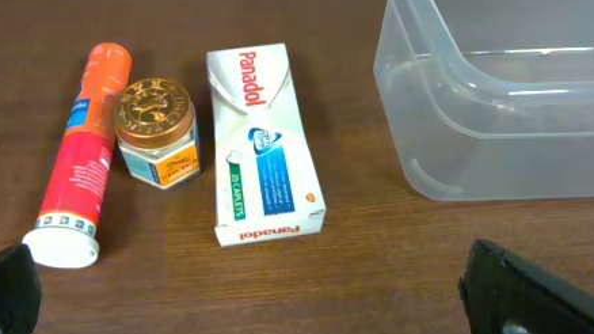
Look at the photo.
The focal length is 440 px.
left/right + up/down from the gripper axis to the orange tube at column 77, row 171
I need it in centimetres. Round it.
9 centimetres left; 5 centimetres down
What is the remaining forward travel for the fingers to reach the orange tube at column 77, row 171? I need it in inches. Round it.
5 inches
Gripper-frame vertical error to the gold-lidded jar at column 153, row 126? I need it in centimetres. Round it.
3 centimetres down
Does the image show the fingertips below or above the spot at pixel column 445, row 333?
Above
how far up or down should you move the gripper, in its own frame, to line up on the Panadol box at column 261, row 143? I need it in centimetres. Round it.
4 centimetres down
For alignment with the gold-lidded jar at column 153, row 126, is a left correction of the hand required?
Yes
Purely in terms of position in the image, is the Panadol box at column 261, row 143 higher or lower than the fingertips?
Higher
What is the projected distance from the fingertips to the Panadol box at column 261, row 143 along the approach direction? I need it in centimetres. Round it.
13 centimetres
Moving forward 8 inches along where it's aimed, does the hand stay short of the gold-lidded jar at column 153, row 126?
No
